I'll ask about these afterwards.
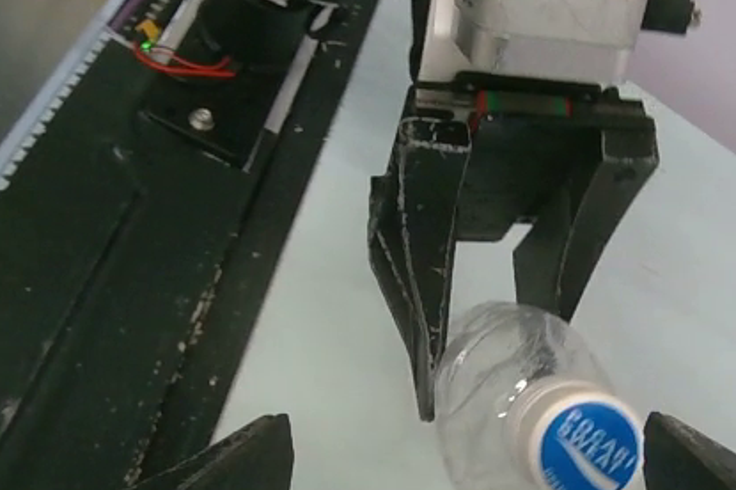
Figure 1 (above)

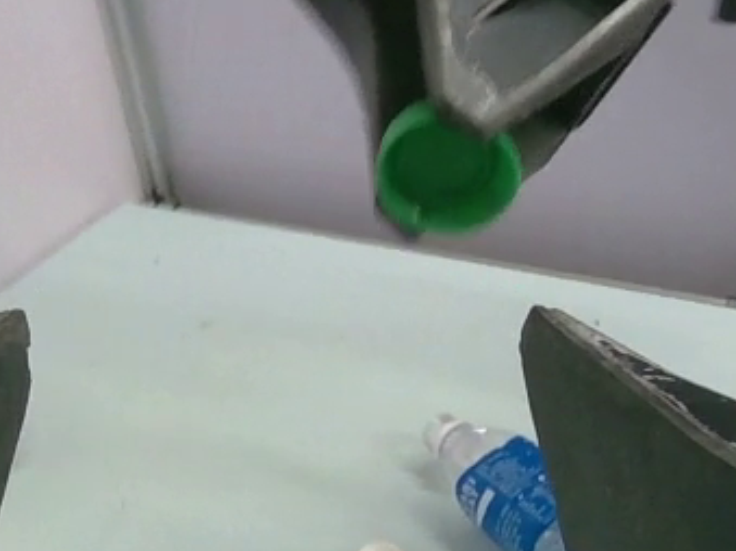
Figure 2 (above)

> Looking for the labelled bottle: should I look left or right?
right
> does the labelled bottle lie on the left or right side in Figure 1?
right
